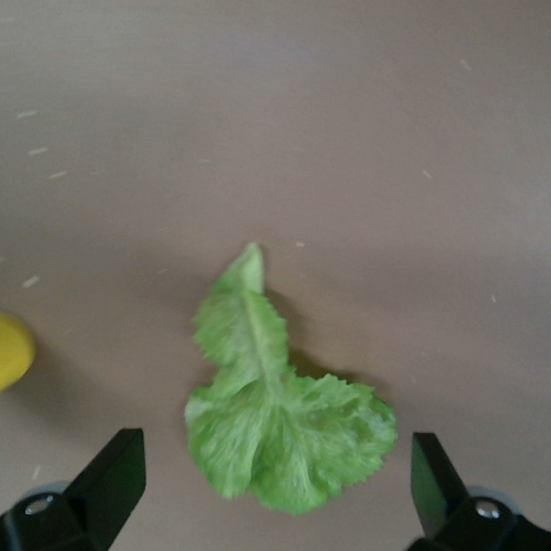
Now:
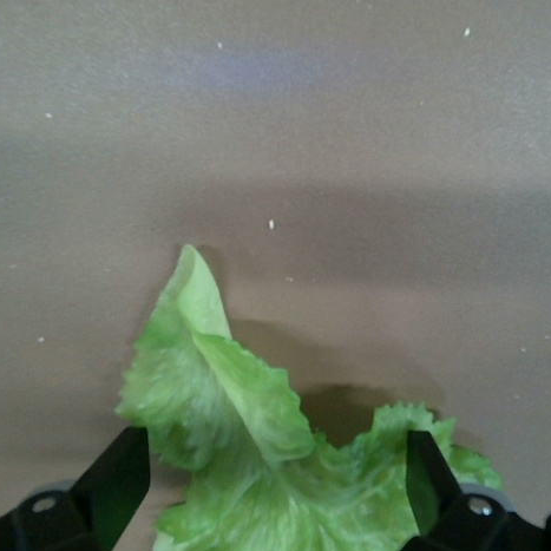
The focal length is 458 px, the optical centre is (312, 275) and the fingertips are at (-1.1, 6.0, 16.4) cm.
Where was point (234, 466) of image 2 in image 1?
[245, 368]
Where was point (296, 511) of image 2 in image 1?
[272, 404]
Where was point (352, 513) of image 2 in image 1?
[305, 416]
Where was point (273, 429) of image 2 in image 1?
[270, 351]
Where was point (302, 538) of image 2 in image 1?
[272, 421]
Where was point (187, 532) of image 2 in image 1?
[209, 399]
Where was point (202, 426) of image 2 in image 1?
[233, 341]
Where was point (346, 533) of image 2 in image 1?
[298, 425]
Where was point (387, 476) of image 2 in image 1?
[327, 399]
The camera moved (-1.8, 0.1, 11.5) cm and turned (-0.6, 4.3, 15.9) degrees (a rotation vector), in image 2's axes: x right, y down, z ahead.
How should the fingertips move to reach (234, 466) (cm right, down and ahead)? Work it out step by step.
Match in image 1: (245, 368)
Lens distortion: small
With the camera's turn undone = (245, 368) rotated by (0.6, -4.3, -15.9) degrees = (238, 384)
Disparity in y = 384 - 466 = -82 px
Pixels from centre = 384 - 275 = 109 px
Depth = (focal length * move down - pixels from centre * move ahead) / disparity = (458 * 0.1 - 109 * 11.5) / (-82) = (45.8 - 1253.5) / (-82) = -1207.7 / (-82) = 14.7 cm
Right of the camera = (x - centre x) * depth / focal length = (234 - 312) * 14.7 / 458 = -2.5 cm
Down from the camera = (y - centre y) * depth / focal length = (466 - 275) * 14.7 / 458 = 6.1 cm
From the fingertips = (right, down, depth) - fingertips = (-2.5, 6.1, 14.7) - (-1.1, 6.0, 16.4) = (-1.4, 0.1, -1.7) cm
Between the fingers? yes
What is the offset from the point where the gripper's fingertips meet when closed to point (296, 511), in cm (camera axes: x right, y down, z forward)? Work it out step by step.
Match in image 1: (272, 404)
Lens distortion: small
With the camera's turn undone = (272, 404) rotated by (0.6, -4.3, -15.9) degrees = (274, 410)
Disparity in y = 410 - 511 = -101 px
Pixels from centre = 410 - 275 = 135 px
Depth = (focal length * move down - pixels from centre * move ahead) / disparity = (458 * 0.1 - 135 * 11.5) / (-101) = (45.8 - 1552.5) / (-101) = -1506.7 / (-101) = 14.9 cm
Right of the camera = (x - centre x) * depth / focal length = (296 - 312) * 14.9 / 458 = -0.5 cm
Down from the camera = (y - centre y) * depth / focal length = (511 - 275) * 14.9 / 458 = 7.7 cm
From the fingertips = (right, down, depth) - fingertips = (-0.5, 7.7, 14.9) - (-1.1, 6.0, 16.4) = (0.6, 1.7, -1.5) cm
Between the fingers? maybe
